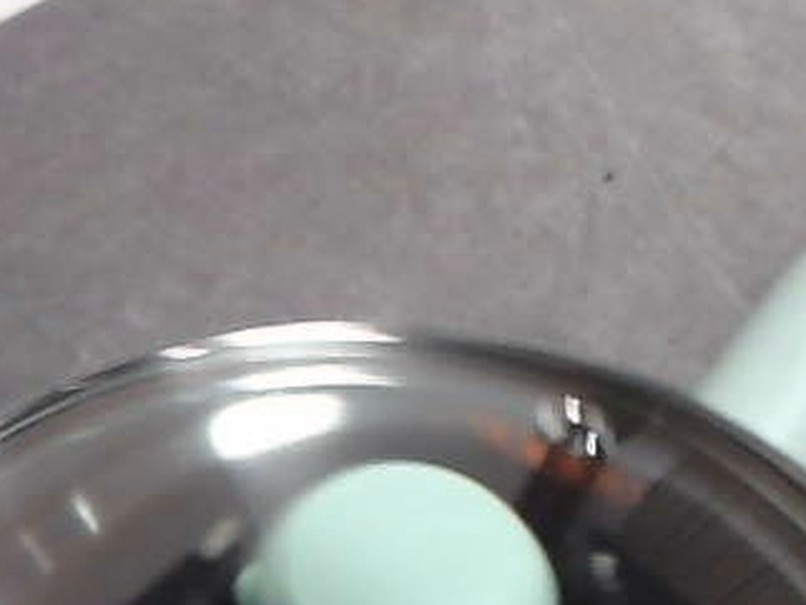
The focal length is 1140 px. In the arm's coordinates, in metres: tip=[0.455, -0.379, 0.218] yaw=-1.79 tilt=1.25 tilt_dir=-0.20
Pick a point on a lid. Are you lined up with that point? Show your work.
Lid: pixel (21, 538)
Going straight down, the gripper lands at: (415, 569)
Gap right in the picture ~ -0.061 m
Gap up in the picture ~ 0.034 m
Picture right, in the arm's axes = (cos(yaw), sin(yaw)) = (cos(-1.79), sin(-1.79)) = (-0.217, -0.976)
Picture up, in the arm's axes = (-sin(yaw), cos(yaw)) = (0.976, -0.217)
Move = gap right * picture right + gap up * picture up = -0.061 * (-0.217, -0.976) + 0.034 * (0.976, -0.217) = (0.046, 0.052) m
Target = tip + move = (0.455, -0.379) + (0.046, 0.052) = (0.501, -0.327) m
Distance to move = sqrt(0.046**2 + 0.052**2) = 0.069 m
Lined up (within 0.02 m)? 0.069 >= 0.02, so no
